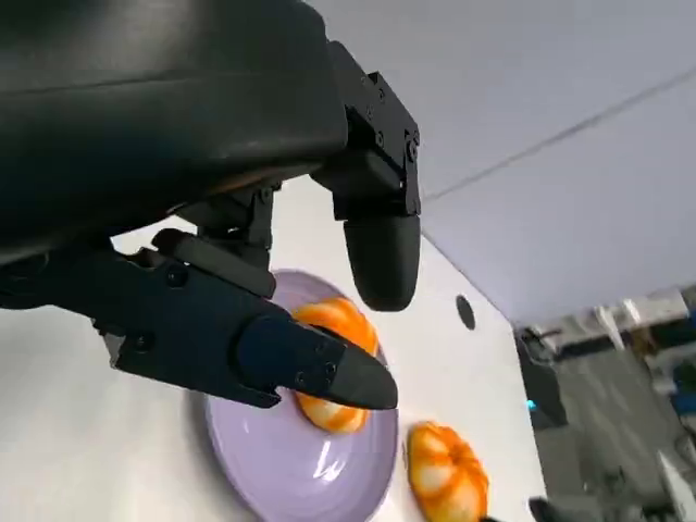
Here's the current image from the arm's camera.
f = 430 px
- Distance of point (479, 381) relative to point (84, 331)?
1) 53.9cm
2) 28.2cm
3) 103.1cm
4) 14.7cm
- 1
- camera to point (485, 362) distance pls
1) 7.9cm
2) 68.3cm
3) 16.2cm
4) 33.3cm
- 2
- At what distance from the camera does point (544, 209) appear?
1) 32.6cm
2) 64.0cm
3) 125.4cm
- 2
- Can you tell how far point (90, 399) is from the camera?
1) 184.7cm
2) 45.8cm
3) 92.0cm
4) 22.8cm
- 4
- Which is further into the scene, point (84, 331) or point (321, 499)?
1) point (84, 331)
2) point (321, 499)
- 2
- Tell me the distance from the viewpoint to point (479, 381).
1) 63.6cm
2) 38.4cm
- 1
